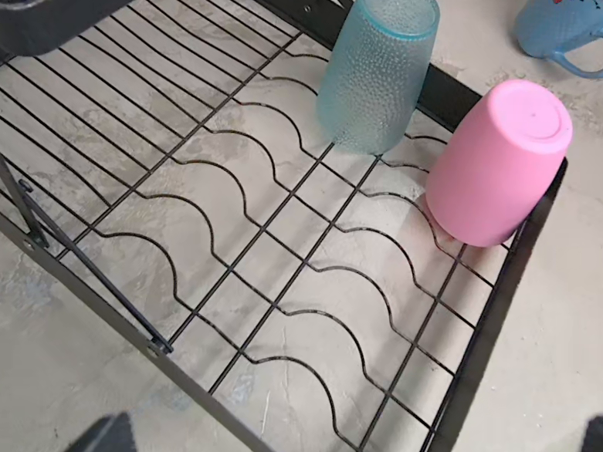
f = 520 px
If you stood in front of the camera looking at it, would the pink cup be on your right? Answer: No
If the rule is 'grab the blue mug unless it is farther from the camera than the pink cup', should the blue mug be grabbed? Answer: No
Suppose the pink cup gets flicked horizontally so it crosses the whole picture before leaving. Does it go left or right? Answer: Left
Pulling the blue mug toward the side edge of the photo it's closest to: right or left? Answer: Right
